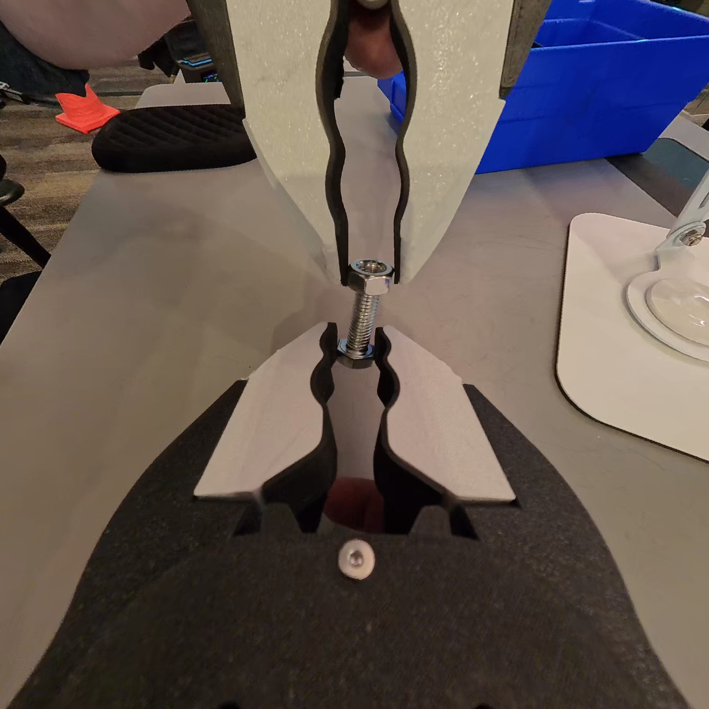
Pixel (634, 318) to pixel (489, 364), how far? [centimetres]
12.1 cm
Determine the additional camera distance of pixel (575, 126) over pixel (634, 318). [centimetres]
8.7 cm
Does the camera see pixel (537, 75) at a greater distance than pixel (581, 440)? Answer yes or no.
yes
